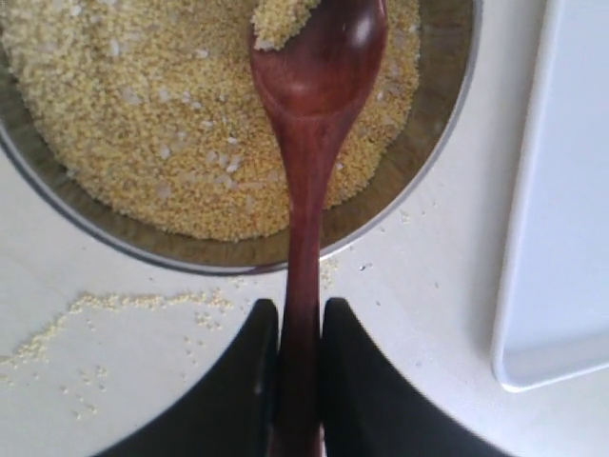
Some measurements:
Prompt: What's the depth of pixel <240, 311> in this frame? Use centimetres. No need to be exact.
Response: 22cm

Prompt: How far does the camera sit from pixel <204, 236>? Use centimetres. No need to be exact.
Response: 15cm

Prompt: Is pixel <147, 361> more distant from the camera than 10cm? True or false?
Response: true

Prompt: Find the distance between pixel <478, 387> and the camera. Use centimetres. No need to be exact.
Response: 29cm

